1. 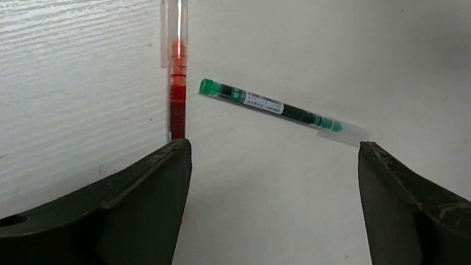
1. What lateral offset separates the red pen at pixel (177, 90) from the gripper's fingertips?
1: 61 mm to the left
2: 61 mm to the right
1
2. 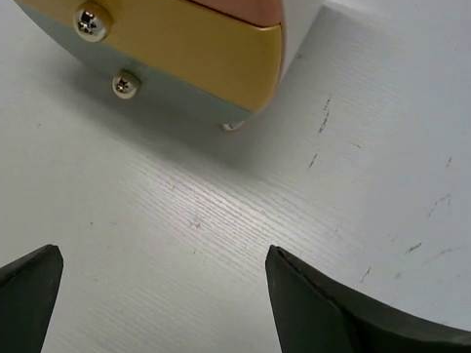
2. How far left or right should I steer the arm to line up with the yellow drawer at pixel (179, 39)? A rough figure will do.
6 mm to the right
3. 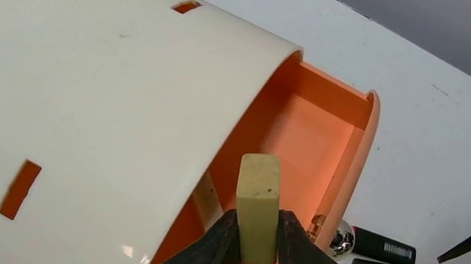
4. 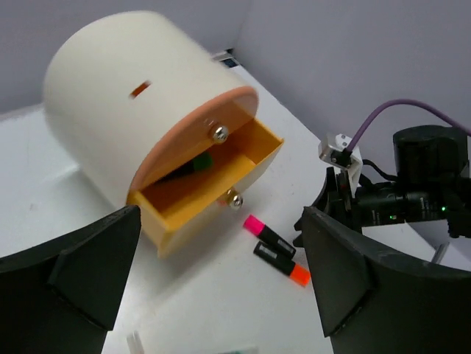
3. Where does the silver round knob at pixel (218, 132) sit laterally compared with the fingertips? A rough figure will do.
9 mm to the left
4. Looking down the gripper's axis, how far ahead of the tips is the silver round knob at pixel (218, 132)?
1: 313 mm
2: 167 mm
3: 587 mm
2
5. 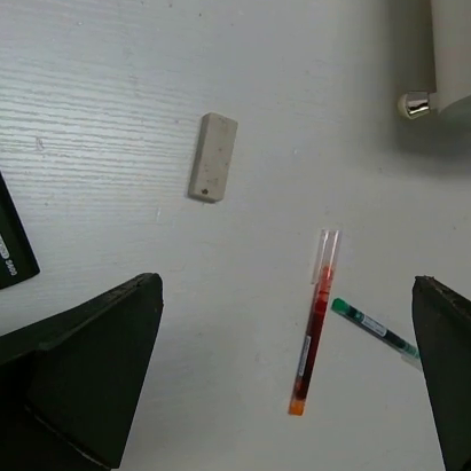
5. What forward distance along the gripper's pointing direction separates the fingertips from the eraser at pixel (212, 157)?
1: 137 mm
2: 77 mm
1
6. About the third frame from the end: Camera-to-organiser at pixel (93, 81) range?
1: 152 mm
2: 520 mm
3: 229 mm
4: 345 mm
1
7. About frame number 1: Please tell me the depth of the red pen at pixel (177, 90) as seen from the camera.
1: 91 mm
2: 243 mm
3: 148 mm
2
